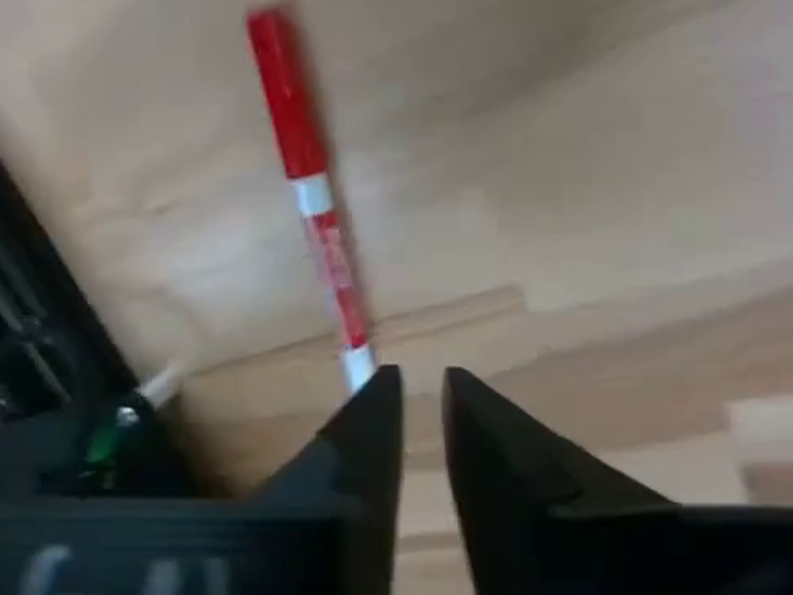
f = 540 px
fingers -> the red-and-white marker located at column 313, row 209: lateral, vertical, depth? Left 3.2 centimeters, up 2.5 centimeters, forward 7.3 centimeters
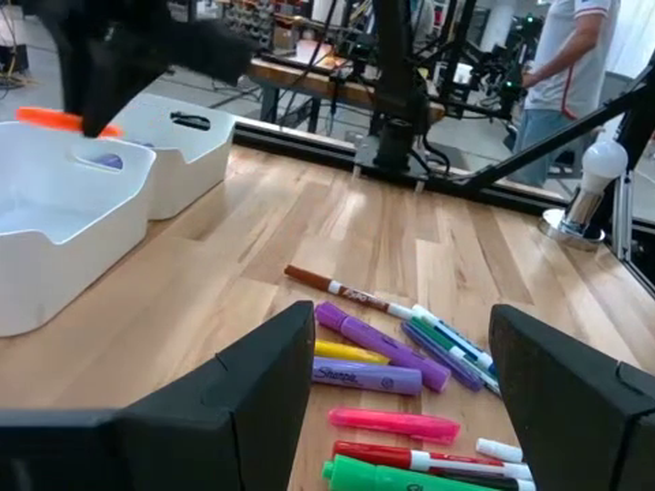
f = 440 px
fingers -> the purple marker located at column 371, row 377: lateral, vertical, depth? Left 1.0 centimeters, down 13.7 centimeters, forward 16.7 centimeters
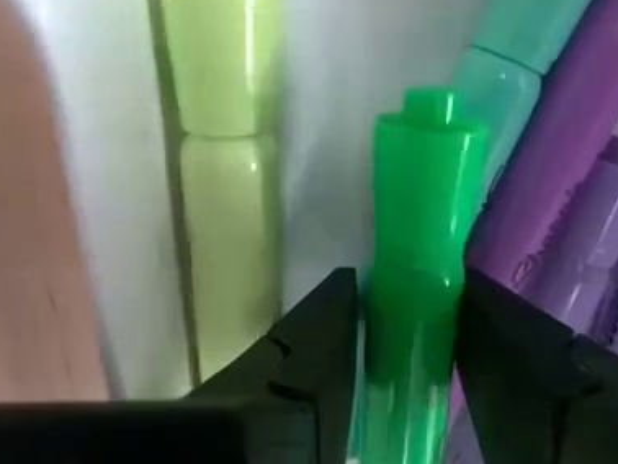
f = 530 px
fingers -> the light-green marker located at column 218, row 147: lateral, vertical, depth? Left 3.5 centimeters, up 3.1 centimeters, back 0.5 centimeters
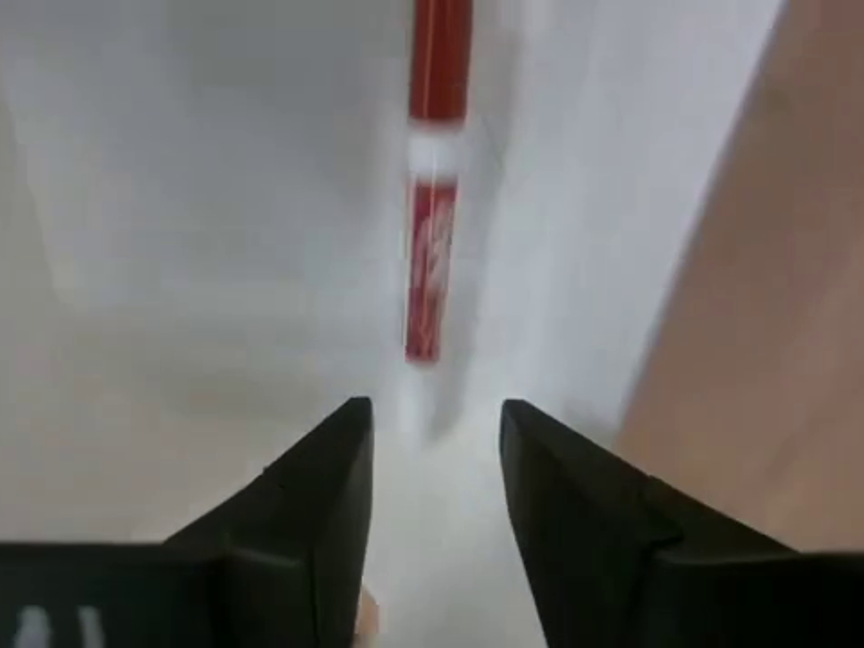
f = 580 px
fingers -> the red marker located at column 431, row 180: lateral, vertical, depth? Left 0.2 centimeters, up 4.2 centimeters, forward 4.1 centimeters
